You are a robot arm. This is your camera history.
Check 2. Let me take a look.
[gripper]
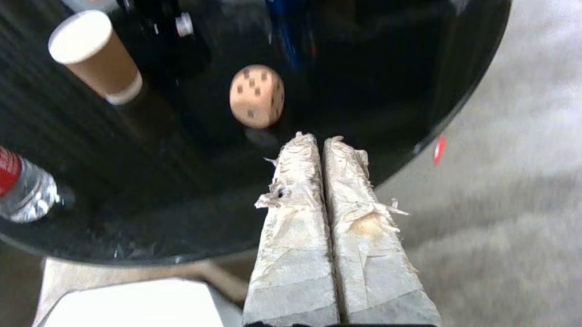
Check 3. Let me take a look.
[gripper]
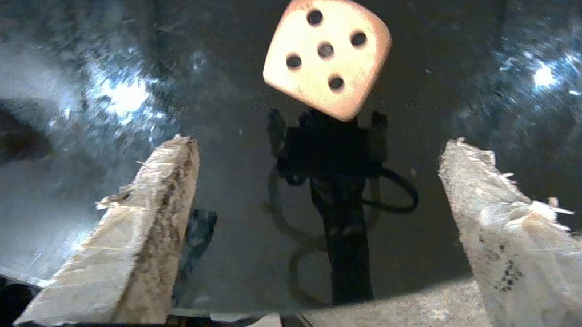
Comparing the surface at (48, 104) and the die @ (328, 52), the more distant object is the surface at (48, 104).
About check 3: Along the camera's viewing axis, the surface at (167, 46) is 0.233 meters out.
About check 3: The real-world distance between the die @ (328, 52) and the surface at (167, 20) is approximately 0.116 meters.
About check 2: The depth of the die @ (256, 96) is 0.415 meters.
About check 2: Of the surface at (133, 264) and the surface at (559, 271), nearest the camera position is the surface at (133, 264).
